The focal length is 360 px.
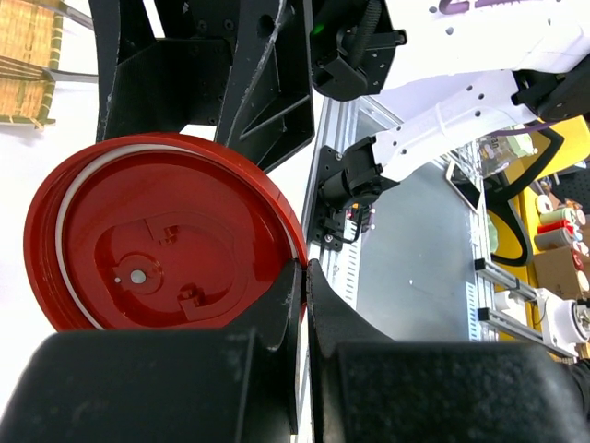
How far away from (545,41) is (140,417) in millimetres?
389

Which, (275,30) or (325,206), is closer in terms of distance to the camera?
(275,30)

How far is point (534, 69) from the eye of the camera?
1.111 ft

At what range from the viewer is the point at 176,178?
14.0 cm

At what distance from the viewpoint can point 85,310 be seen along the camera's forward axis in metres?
0.167

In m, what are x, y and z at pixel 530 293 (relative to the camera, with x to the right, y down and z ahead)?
(0.621, 0.191, 0.959)

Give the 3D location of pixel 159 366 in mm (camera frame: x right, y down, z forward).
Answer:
(-13, 13, 32)

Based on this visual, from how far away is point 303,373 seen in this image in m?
0.094

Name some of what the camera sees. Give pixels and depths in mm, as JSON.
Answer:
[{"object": "red lid", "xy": [166, 249], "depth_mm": 155}]

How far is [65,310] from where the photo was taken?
0.542 feet

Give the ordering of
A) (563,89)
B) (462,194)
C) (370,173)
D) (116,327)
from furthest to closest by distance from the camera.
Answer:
(462,194) > (370,173) > (563,89) > (116,327)

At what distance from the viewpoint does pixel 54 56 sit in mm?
431

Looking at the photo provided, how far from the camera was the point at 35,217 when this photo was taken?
141 millimetres

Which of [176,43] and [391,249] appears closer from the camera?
[176,43]

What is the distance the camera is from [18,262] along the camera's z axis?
0.358 meters

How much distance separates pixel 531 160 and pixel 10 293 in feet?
5.709

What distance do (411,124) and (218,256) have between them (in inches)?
16.08

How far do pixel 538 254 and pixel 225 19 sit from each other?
216.3cm
